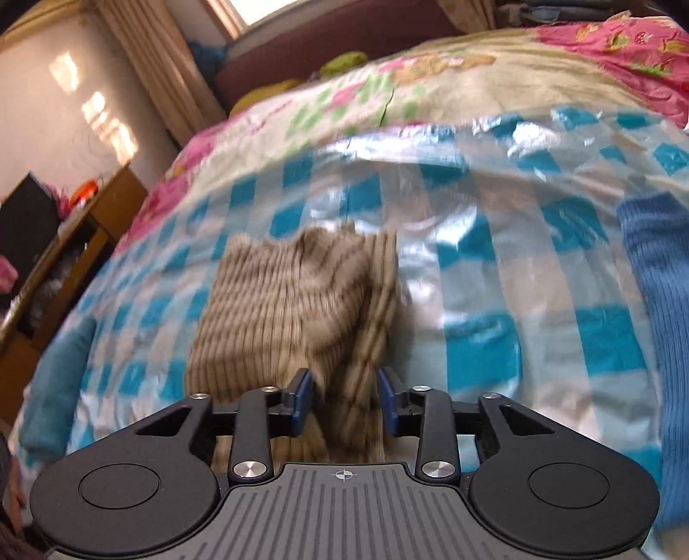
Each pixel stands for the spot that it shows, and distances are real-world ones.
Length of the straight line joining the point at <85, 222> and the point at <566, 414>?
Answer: Looks like 68.3in.
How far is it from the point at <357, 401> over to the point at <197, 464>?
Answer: About 6.0in apart.
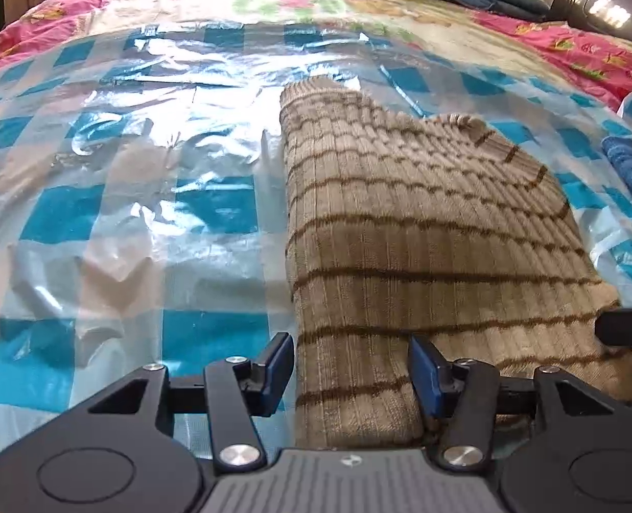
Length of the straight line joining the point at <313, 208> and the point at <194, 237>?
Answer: Looks like 3.2in.
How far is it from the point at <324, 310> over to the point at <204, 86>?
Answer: About 12.5in apart.
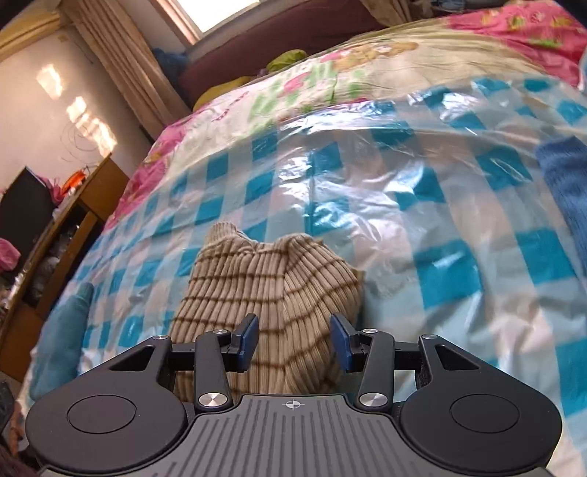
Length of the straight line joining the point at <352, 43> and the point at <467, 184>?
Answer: Looks like 36.1in.
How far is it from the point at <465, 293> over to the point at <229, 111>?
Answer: About 36.2in apart.
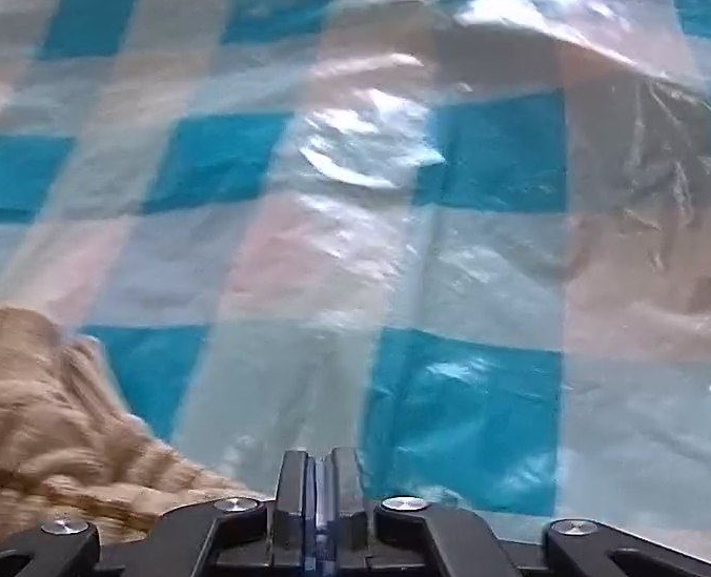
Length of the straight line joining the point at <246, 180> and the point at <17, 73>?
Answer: Looks like 7.3in.
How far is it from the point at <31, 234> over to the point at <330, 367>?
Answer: About 6.3in apart.
